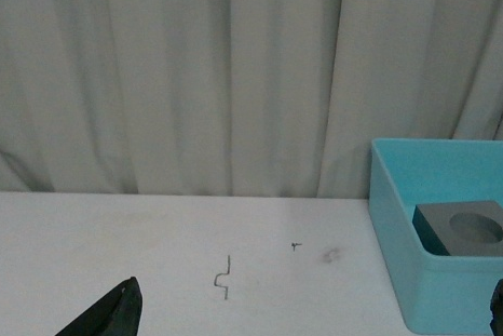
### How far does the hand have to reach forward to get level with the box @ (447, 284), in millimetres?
Close to 200 millimetres.

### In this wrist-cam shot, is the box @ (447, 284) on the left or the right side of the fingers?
right

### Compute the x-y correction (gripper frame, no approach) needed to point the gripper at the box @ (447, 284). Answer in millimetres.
You'd move 144 millimetres right and 181 millimetres down.

